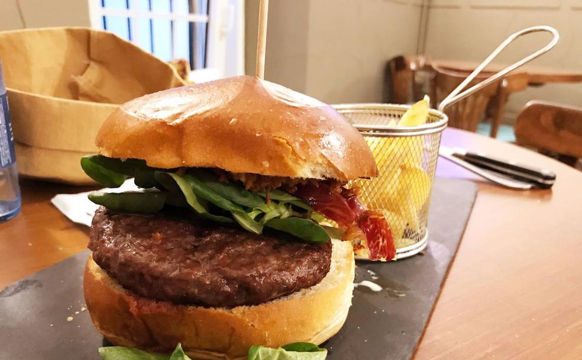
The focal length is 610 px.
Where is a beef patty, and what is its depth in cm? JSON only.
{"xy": [202, 260], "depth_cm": 26.9}
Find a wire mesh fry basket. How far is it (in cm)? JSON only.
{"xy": [414, 152], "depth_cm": 36.4}
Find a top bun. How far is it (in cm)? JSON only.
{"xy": [237, 132], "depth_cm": 26.8}
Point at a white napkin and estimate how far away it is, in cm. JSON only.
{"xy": [83, 203], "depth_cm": 40.3}
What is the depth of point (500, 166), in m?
0.508
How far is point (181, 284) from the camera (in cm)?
26.2
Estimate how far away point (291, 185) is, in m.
0.291
